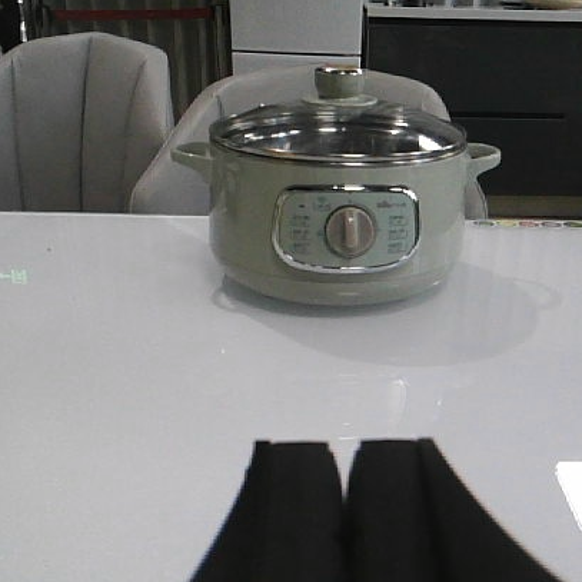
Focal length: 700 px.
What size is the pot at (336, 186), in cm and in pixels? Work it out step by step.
Real size ≈ 25.3 cm
Edges: (212, 125), (452, 264)
Size in pixels = sqrt((452 - 212)^2 + (264 - 125)^2) = 277 px
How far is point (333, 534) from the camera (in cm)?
9.6
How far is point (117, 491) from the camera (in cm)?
40.0
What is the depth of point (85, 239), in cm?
79.3
